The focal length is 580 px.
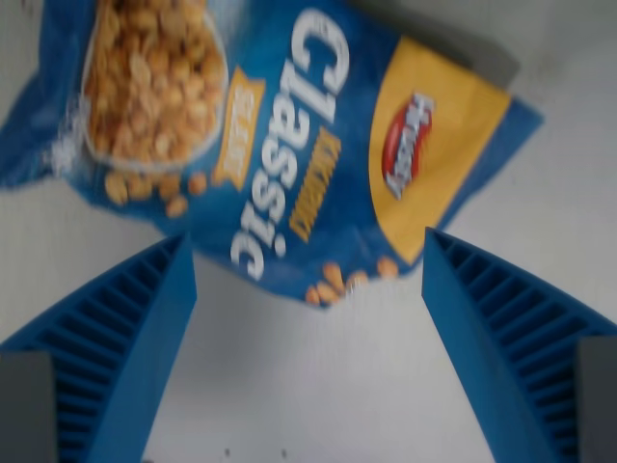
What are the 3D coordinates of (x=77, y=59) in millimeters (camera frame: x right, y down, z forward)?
(-96, -73, 241)

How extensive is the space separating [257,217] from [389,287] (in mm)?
88

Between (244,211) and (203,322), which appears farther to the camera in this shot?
(203,322)

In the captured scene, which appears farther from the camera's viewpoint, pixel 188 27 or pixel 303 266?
pixel 303 266

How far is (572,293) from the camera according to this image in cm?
33.1

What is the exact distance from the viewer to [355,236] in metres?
0.283

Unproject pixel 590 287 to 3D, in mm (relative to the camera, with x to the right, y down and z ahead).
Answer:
(156, 28, 329)

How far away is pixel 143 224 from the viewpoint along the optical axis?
0.310 m

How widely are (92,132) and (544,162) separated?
22.3 centimetres

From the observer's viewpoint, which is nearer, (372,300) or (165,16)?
(165,16)

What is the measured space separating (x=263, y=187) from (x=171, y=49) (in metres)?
0.076

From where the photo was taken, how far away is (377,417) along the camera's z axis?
0.364m

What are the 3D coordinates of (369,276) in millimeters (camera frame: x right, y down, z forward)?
(29, 19, 288)

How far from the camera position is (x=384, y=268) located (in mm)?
285

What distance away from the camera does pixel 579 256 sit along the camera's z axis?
12.64 inches

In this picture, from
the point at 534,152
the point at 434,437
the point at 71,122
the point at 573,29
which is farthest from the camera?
the point at 434,437

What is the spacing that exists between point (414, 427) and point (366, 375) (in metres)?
0.050

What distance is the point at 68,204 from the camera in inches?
12.02

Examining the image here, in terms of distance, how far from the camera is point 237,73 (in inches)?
10.56

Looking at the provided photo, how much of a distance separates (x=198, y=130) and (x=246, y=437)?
198 millimetres

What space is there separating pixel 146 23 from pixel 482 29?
155 mm

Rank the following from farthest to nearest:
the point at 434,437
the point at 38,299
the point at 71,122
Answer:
the point at 434,437, the point at 38,299, the point at 71,122

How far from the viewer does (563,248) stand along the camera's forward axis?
0.319 metres
